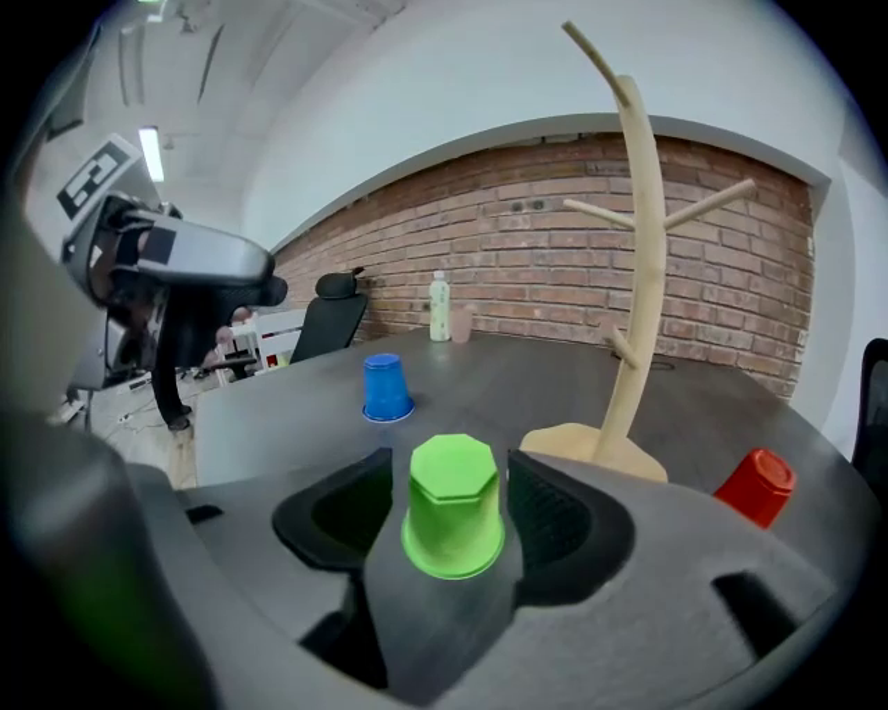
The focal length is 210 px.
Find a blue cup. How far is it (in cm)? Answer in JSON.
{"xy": [386, 400], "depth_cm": 26.3}
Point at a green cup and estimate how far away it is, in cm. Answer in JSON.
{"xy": [451, 531], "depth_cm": 8.7}
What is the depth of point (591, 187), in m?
0.463
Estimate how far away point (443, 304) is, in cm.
63.8
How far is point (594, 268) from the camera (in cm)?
53.0
